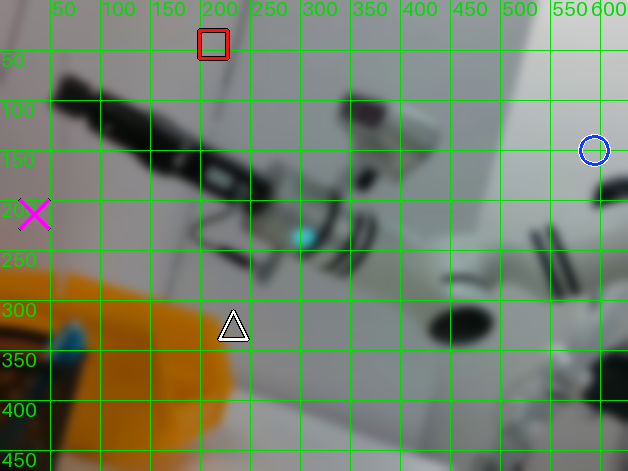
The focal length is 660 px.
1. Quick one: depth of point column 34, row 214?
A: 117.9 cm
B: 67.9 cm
B
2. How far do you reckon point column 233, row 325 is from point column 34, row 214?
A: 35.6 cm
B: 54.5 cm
A
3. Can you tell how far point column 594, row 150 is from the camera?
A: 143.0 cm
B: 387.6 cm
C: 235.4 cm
C
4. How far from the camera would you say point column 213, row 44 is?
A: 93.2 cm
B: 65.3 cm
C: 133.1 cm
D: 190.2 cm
A
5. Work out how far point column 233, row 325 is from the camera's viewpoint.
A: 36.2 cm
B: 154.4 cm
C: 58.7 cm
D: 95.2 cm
D
